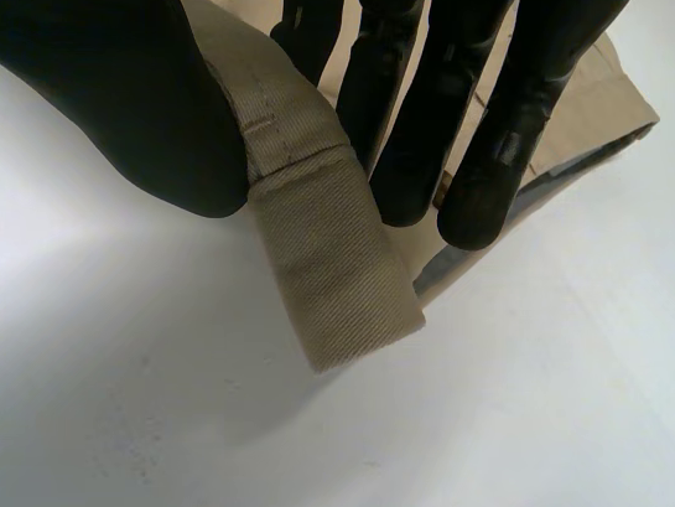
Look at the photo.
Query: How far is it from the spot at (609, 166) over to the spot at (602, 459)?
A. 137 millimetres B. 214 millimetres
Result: B
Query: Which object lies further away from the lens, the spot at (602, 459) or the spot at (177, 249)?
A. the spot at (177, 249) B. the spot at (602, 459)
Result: B
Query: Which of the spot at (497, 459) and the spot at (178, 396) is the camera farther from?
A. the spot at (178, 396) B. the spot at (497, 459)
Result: B
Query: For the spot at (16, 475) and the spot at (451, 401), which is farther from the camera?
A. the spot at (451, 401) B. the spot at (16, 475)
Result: A
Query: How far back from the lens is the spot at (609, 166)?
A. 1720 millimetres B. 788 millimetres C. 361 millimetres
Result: C
